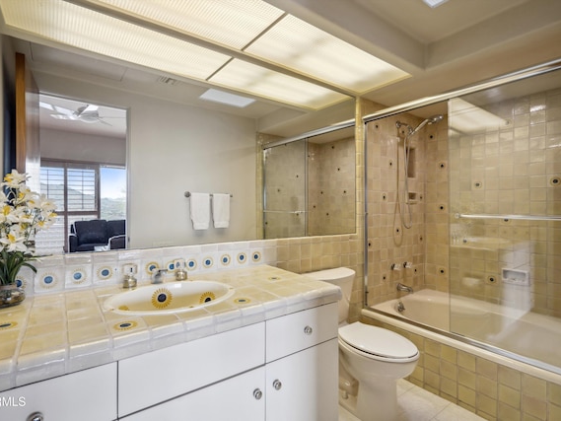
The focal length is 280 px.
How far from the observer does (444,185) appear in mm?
2965

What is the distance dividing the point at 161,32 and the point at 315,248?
160 centimetres

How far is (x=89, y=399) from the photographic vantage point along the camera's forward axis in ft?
2.40

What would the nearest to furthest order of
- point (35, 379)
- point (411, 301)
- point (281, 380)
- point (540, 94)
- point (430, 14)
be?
point (35, 379) < point (281, 380) < point (430, 14) < point (540, 94) < point (411, 301)

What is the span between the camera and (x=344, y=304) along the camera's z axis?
2014 mm

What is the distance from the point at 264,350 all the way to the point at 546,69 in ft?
6.63

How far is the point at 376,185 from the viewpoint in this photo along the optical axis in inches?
98.4

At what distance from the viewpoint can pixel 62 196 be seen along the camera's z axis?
1241 millimetres

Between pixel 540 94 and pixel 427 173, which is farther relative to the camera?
pixel 427 173

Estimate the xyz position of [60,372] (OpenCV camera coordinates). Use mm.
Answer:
(-564, 414, 693)

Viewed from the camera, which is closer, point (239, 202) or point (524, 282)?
point (239, 202)

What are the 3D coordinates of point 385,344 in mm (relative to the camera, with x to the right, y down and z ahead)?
(623, 797, 1686)

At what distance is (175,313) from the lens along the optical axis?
0.97m

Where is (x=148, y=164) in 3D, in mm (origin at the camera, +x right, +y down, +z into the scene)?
(-704, -246, 1457)

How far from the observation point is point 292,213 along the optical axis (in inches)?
82.8

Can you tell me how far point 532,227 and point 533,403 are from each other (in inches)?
52.0

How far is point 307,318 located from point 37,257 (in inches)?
44.5

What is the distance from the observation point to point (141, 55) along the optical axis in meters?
1.43

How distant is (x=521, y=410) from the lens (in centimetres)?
161

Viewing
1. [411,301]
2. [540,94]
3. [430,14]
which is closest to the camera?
[430,14]

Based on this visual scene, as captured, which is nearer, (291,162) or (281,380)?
(281,380)

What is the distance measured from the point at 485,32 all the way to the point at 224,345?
216 centimetres

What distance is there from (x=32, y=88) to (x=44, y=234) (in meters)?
0.64
